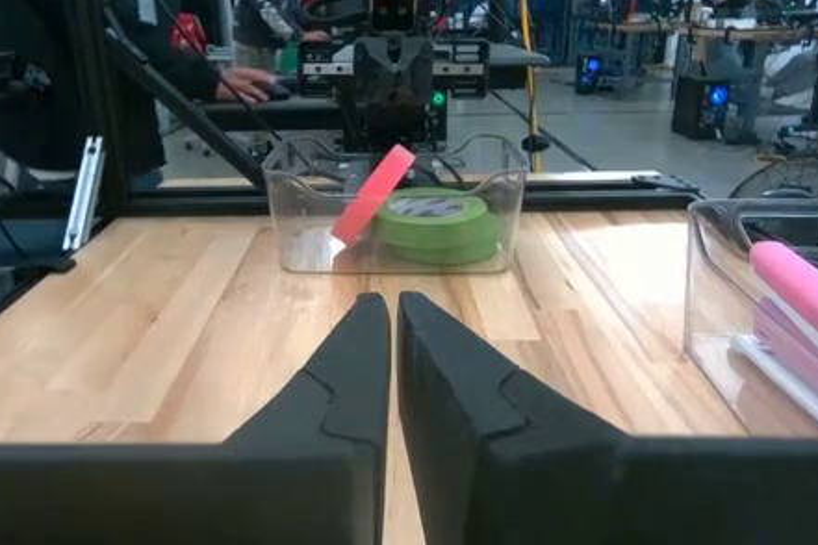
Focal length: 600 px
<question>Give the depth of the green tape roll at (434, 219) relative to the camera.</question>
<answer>577 millimetres</answer>
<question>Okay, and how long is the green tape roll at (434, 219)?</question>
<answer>116 millimetres</answer>
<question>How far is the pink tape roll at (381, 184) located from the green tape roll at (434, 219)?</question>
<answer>63 millimetres</answer>
